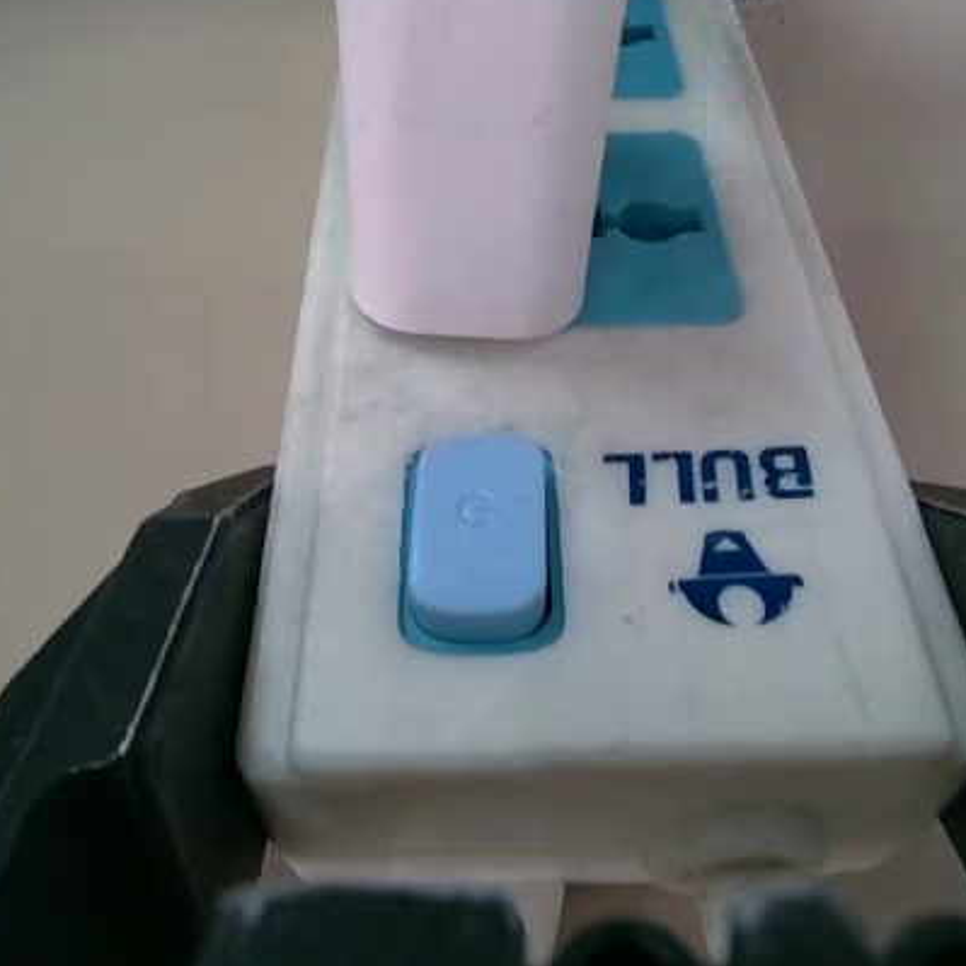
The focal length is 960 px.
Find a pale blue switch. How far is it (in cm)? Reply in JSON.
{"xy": [478, 536], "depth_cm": 7.6}
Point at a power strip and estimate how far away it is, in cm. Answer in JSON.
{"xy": [572, 558], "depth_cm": 7.8}
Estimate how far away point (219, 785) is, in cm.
6.7
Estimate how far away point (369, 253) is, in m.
0.086
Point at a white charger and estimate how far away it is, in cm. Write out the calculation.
Position in the image: (473, 73)
Edge pixels: (340, 85), (611, 85)
Size in pixels = 611 - 340 = 271 px
Real size ≈ 2.2 cm
Depth = focal length · real size / size in pixels = 960 · 2.2 / 271 = 7.8 cm
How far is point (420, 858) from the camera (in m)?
0.075
